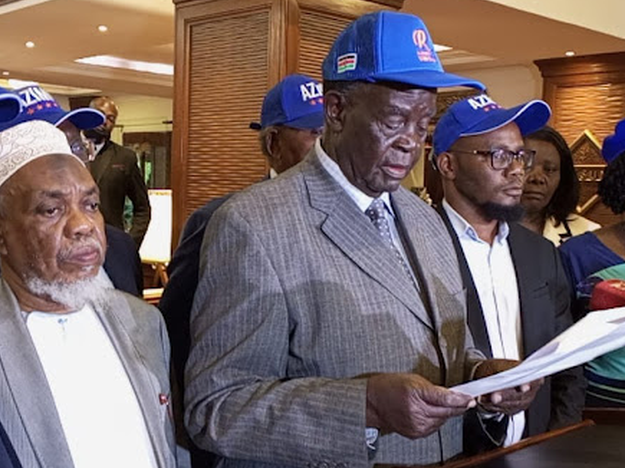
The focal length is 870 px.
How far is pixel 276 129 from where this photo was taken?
10.0 ft

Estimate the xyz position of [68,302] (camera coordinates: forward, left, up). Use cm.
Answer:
(163, 47, -13)

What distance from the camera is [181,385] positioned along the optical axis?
198cm

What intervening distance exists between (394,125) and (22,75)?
11312 millimetres

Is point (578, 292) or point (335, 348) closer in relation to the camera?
point (335, 348)

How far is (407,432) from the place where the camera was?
1299mm

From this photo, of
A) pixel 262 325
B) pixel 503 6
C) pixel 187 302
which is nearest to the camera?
pixel 262 325

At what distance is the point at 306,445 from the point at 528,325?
1.08m

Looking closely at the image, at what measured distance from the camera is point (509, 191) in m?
2.48

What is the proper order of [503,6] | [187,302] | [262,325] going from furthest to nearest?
1. [503,6]
2. [187,302]
3. [262,325]

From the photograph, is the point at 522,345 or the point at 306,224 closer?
the point at 306,224

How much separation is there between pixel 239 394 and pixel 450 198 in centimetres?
126

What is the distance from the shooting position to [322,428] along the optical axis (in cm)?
138

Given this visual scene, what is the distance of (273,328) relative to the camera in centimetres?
147

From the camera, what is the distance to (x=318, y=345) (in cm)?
150

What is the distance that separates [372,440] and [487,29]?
613 centimetres

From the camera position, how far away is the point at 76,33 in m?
8.06

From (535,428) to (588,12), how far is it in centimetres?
534

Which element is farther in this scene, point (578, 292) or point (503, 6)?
point (503, 6)

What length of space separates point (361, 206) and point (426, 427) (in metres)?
0.52

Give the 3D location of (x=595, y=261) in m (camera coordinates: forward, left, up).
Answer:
(2.43, -0.78, -0.08)

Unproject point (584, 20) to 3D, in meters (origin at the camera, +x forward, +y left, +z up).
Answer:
(6.79, -2.06, 1.62)

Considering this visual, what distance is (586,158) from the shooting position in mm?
7734
